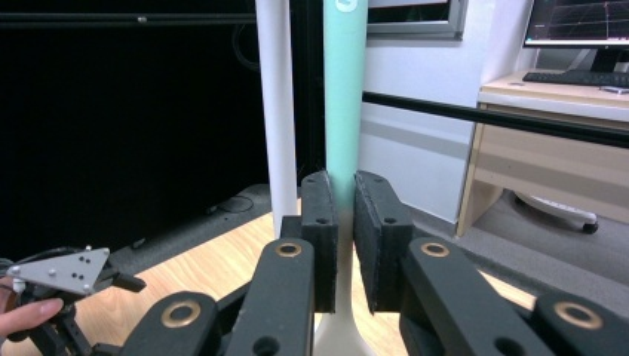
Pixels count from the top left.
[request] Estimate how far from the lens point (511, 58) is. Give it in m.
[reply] 1.46
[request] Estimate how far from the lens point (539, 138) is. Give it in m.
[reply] 1.26
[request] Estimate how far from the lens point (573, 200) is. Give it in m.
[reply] 1.25
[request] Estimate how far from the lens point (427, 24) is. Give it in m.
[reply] 1.39
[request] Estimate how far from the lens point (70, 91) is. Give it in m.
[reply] 1.10
